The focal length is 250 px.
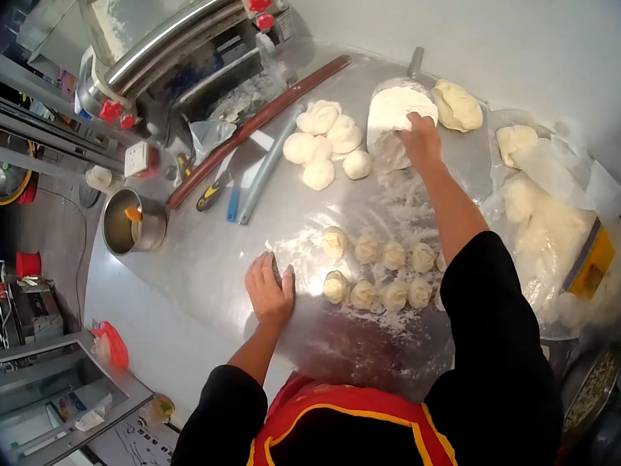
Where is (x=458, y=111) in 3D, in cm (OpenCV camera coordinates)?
(32.1, -26.9, 44.1)

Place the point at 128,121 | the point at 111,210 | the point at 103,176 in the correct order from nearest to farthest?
1. the point at 128,121
2. the point at 111,210
3. the point at 103,176

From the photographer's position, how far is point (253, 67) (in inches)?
22.61

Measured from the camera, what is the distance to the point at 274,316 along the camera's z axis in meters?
0.458

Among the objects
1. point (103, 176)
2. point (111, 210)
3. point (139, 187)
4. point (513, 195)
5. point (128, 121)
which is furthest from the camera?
point (103, 176)

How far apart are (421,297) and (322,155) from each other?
0.344 metres

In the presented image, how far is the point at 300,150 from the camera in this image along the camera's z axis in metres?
0.490

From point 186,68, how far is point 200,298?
1.698 ft

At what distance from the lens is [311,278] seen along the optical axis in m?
0.512

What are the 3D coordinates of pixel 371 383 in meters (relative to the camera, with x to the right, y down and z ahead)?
(0.131, 0.337, 0.484)

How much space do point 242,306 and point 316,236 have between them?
0.725 feet

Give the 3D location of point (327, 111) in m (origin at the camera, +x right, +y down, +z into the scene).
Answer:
(0.033, -0.255, 0.488)

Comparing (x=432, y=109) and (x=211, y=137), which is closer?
(x=432, y=109)

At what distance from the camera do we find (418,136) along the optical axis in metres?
0.385

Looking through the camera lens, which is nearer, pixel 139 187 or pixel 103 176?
pixel 139 187

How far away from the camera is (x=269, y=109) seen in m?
0.521

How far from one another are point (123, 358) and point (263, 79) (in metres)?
2.054

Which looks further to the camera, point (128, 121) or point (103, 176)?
point (103, 176)

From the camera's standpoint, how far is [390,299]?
45.8cm

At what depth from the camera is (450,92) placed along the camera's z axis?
1.454 ft

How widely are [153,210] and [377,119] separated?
540 millimetres

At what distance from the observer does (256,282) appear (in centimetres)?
48.5

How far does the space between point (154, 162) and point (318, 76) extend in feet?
1.526
